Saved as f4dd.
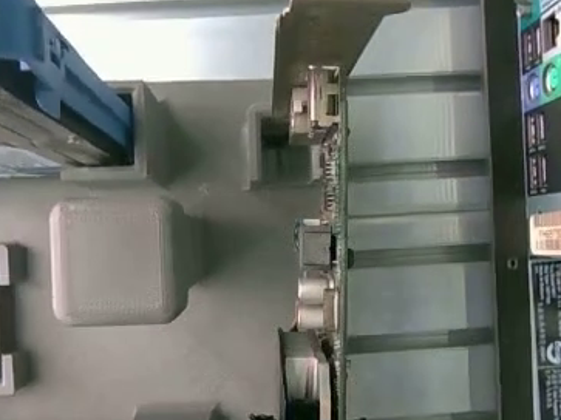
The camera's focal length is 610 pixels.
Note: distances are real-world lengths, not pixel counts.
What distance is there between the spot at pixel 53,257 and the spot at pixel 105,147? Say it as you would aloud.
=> three inches
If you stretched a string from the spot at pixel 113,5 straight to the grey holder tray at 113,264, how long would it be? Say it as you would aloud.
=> seven inches
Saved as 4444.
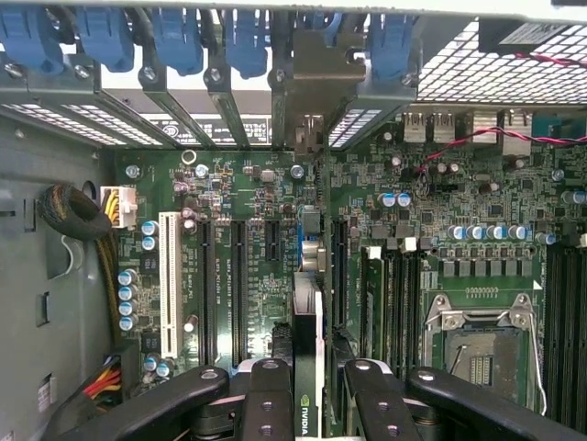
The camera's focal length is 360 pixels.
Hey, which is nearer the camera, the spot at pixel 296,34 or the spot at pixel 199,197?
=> the spot at pixel 296,34
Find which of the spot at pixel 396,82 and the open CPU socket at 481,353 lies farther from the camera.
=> the open CPU socket at 481,353
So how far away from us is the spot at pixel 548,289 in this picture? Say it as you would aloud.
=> nine inches
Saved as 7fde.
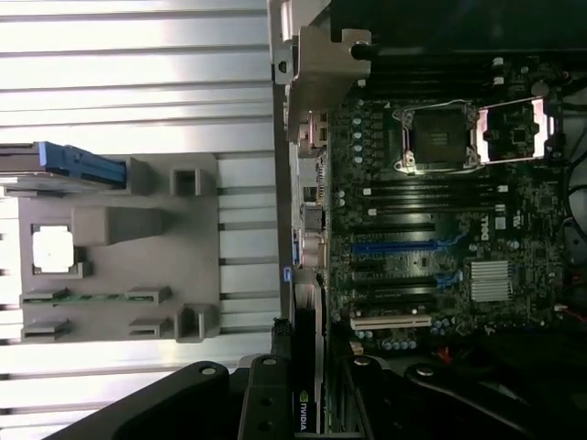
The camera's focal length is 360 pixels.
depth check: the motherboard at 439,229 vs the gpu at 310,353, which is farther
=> the motherboard
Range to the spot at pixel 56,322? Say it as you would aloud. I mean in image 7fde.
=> fifteen inches
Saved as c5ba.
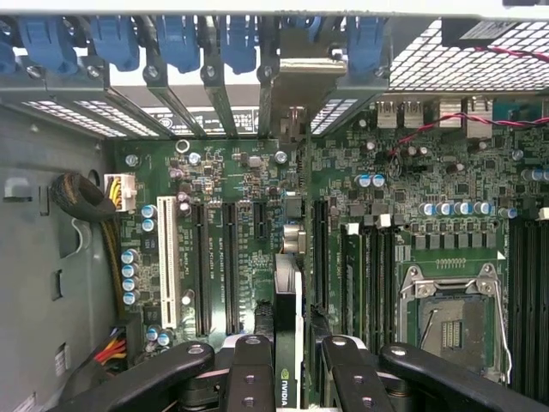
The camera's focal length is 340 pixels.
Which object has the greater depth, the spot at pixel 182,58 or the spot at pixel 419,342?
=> the spot at pixel 419,342
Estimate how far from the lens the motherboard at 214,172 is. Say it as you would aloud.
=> nine inches
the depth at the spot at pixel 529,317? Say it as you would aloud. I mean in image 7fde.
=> sixteen inches
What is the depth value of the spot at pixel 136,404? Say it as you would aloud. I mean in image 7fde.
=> three inches
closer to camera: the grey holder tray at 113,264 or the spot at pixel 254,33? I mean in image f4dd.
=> the grey holder tray at 113,264
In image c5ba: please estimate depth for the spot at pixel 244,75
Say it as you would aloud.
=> five inches
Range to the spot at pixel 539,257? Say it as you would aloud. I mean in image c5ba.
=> ten inches
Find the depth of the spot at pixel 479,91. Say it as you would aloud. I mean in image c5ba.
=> eight inches
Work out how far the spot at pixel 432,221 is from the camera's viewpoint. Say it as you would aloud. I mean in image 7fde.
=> sixteen inches
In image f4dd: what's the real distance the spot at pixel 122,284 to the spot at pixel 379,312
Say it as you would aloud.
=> seven inches
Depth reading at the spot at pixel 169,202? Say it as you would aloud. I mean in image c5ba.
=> nine inches
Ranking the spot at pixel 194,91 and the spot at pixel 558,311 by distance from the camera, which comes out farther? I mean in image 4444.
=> the spot at pixel 558,311
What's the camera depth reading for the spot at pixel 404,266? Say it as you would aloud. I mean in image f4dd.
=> eleven inches
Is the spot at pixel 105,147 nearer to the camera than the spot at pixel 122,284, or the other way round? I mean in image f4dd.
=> the spot at pixel 122,284
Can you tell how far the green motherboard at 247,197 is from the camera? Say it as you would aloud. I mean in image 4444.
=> nine inches
